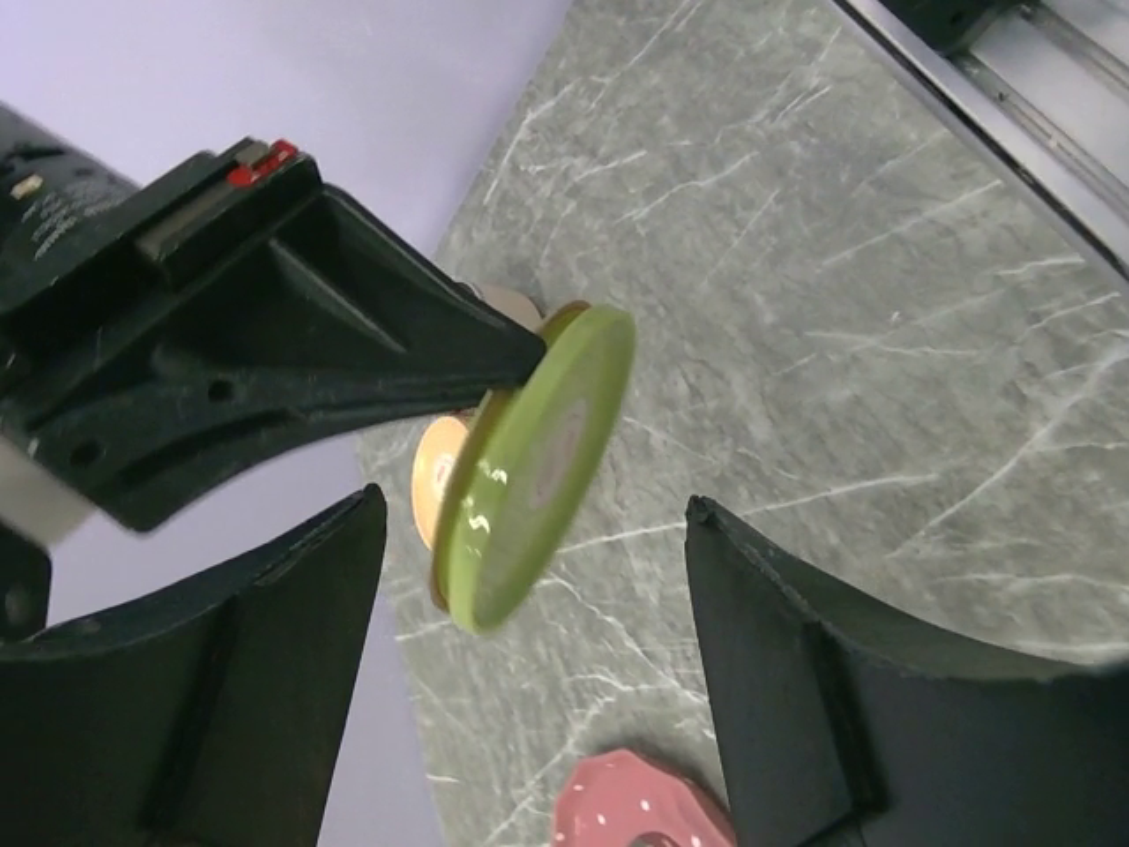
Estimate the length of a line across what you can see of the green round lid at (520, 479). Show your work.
Physical size ≈ 9.8 cm
Edge pixels: (459, 624), (593, 307)
Size in pixels = √((593 − 459)² + (624 − 307)²) = 344 px
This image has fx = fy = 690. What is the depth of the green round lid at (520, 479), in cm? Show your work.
Distance = focal length × physical size / size in pixels = 690 × 9.8 / 344 = 19.7 cm
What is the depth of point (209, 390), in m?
0.168
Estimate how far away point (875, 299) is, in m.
0.363
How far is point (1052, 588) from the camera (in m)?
0.294
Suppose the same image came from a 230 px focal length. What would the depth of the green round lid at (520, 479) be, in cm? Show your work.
Distance = focal length × physical size / size in pixels = 230 × 9.8 / 344 = 6.6 cm
